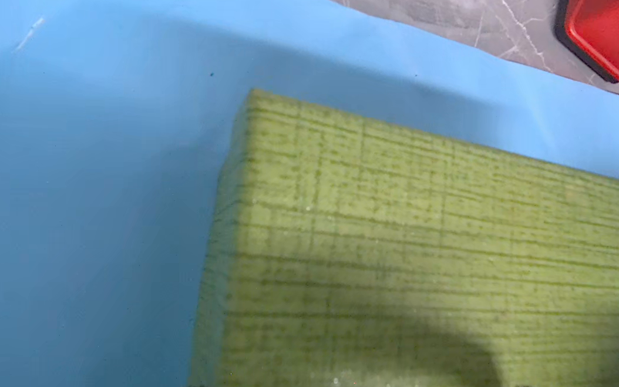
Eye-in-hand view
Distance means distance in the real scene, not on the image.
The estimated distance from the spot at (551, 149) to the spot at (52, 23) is 237 mm.
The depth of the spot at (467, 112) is 195 mm.
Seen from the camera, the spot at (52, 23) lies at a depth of 142 mm.
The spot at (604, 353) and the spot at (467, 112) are 121 mm apart.
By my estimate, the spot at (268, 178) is 83 mm from the camera.
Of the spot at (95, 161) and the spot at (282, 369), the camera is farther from the spot at (95, 161).
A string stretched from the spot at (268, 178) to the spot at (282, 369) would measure 36 mm.
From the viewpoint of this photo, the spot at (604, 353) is 108 mm away.
